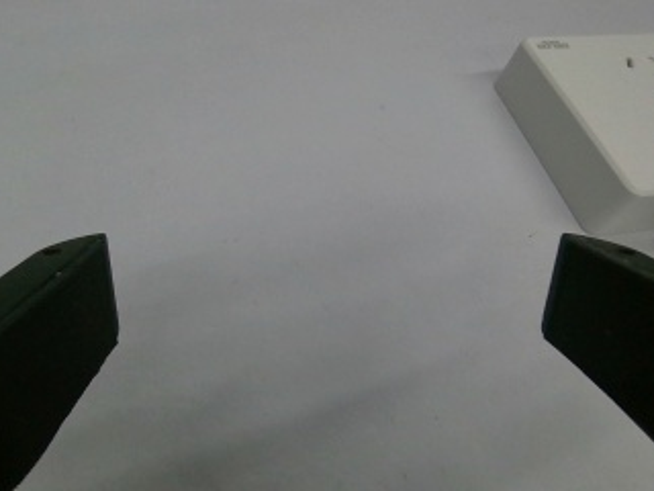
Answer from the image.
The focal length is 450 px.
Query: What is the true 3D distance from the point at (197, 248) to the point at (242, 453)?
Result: 6.4cm
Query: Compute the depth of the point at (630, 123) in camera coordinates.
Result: 17.1cm
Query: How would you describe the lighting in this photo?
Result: Dim and soft, with faint shadows
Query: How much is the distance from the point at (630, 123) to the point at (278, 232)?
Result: 13.7cm
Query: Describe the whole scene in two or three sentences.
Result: Two dark gripper fingers reach in from the left and right edges over a plain, pale grey surface. A white box-shaped object with rounded corners and small markings on top is partly visible at the upper right. The space between the fingers is empty.
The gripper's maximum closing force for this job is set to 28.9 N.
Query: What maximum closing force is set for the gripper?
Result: The maximum closing force is set to 28.9 N.
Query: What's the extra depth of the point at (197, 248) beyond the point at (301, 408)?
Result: 2.1cm
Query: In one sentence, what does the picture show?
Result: It shows an open, dark two-fingered gripper above a pale surface, with a white box-like object partly in view at the upper right.
